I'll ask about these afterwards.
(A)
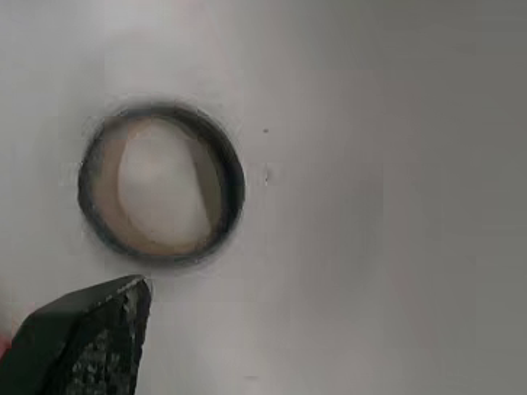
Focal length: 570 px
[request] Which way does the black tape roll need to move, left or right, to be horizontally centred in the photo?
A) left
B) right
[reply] B) right
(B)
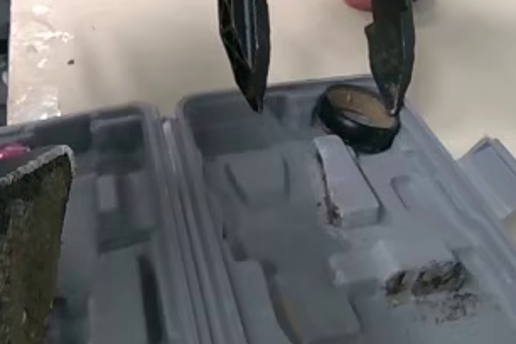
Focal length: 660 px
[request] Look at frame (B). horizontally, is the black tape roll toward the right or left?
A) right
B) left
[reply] A) right
